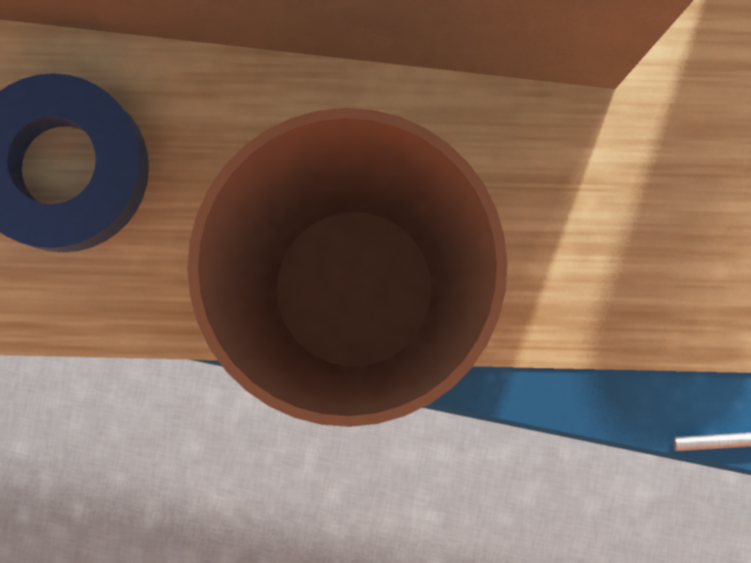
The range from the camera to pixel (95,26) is 467 mm.
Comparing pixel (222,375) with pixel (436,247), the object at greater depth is pixel (222,375).
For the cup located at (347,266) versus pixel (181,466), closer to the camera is the cup located at (347,266).
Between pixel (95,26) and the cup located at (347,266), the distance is 131 mm.
